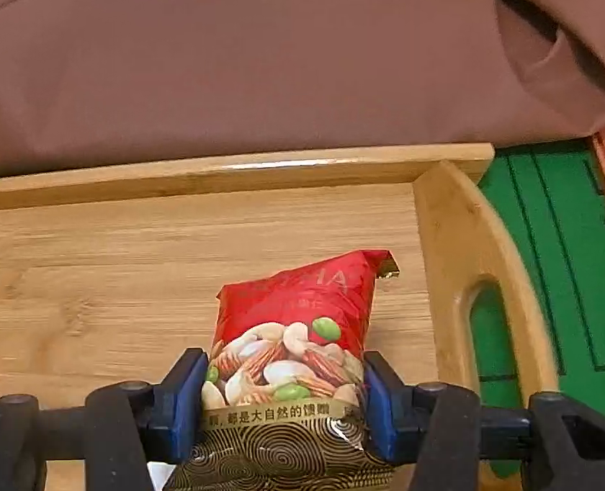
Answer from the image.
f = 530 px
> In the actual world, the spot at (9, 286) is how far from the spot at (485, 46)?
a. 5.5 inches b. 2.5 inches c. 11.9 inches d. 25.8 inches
c
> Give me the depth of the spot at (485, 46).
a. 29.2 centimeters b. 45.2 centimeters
a
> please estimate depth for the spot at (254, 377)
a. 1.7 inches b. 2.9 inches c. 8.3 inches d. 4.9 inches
d
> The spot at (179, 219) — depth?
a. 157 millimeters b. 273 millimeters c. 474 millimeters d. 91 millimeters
b
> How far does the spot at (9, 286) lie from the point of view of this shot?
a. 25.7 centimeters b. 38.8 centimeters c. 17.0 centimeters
a
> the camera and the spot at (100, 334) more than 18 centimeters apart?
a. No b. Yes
b
